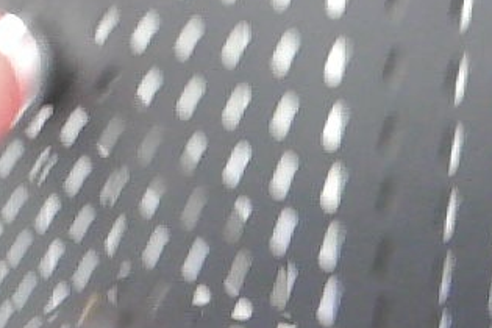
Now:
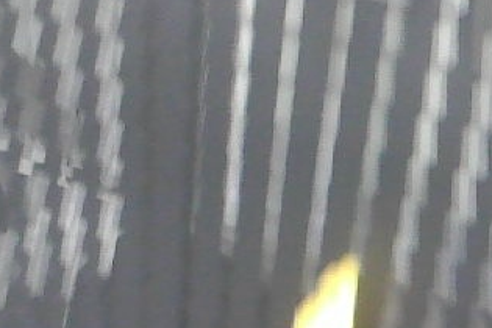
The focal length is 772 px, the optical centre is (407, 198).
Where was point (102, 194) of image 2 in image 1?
out of view
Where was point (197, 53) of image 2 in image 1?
[447, 319]
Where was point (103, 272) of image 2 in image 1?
out of view
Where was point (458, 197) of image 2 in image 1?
out of view
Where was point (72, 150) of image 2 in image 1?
out of view
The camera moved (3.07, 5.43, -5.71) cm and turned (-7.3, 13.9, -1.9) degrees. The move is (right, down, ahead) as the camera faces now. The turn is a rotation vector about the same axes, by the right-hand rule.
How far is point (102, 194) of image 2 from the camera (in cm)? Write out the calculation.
Same point in image 1: out of view, so can't triangulate
Depth by eye ≈ 29.3 cm
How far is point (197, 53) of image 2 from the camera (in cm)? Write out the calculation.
Same point in image 1: (447, 319)
Lens distortion: small
With the camera's turn undone = (447, 319) rotated by (7.3, -13.9, 1.9) degrees = (256, 219)
Disparity in y = 219 - 53 = 166 px
Pixels from centre = 219 - 198 = 21 px
Depth = (focal length · move down - pixels from centre · move ahead) / disparity = (772 · 5.43 - 21 · (-5.71)) / 166 = (4191.96 - (-119.91)) / 166 = 4311.87 / 166 = 26.0 cm
